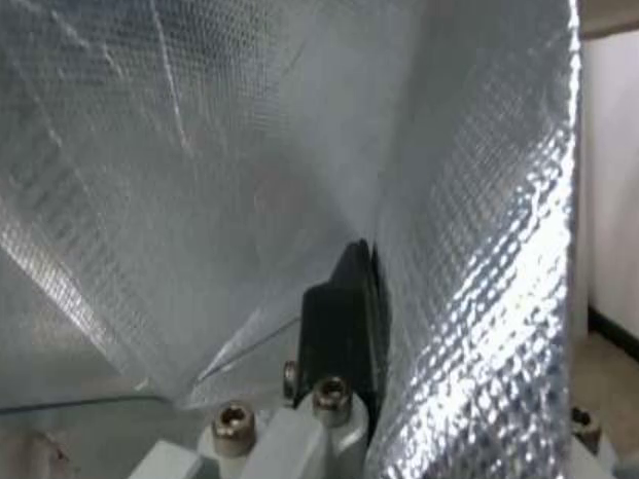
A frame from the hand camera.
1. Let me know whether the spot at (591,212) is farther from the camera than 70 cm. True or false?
true
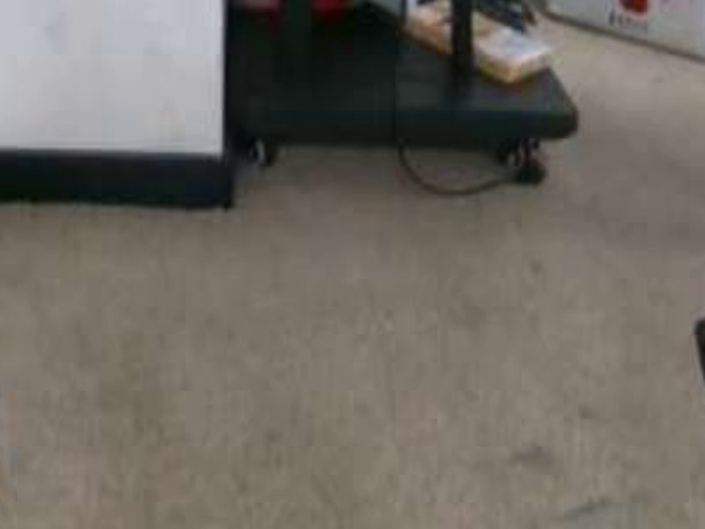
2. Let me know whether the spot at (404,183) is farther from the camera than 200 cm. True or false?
false
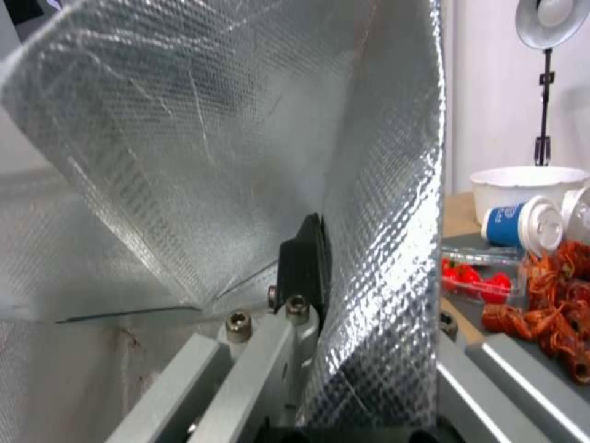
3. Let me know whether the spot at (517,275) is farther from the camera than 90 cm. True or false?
false
